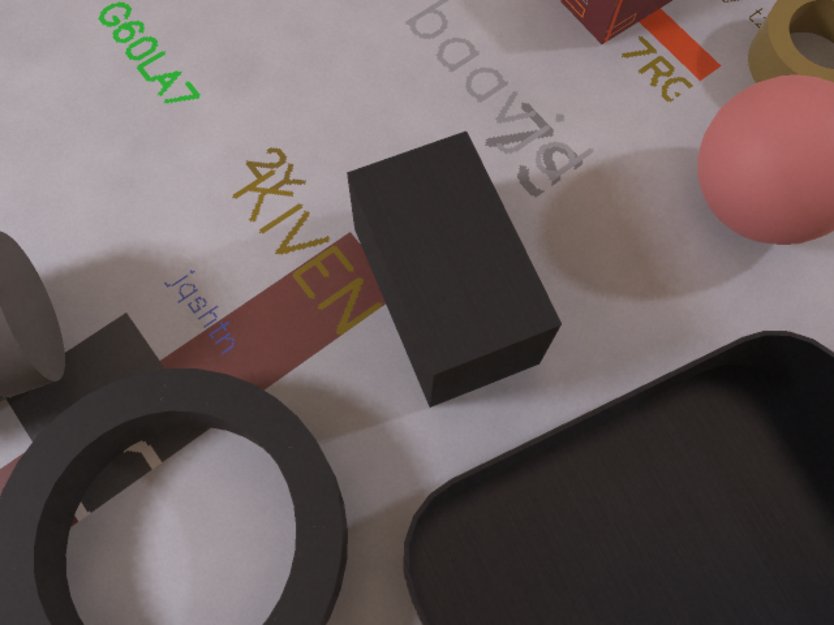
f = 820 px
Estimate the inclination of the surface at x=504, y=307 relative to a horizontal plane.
around 0°

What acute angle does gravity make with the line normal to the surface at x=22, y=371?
around 73°

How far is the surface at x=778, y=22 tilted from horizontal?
around 0°

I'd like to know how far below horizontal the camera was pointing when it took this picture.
around 70°

